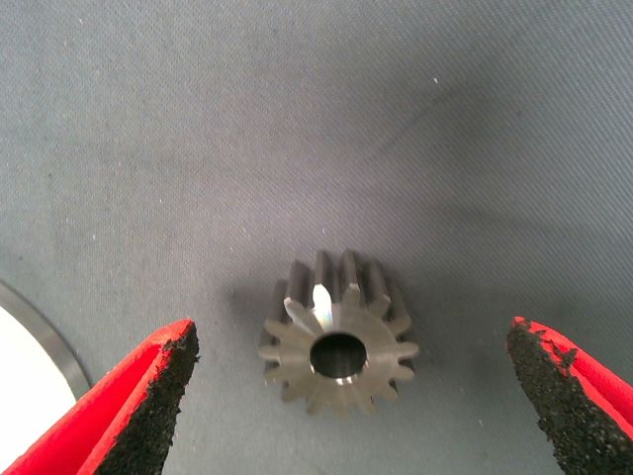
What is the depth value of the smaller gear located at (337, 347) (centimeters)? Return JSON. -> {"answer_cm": 11.3}
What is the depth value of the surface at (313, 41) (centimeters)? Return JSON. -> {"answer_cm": 10.2}
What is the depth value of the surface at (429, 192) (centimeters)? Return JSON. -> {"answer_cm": 11.3}
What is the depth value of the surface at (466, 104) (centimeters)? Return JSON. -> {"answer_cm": 10.6}
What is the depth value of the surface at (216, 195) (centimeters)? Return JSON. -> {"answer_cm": 11.4}
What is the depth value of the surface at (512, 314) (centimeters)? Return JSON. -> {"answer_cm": 12.4}
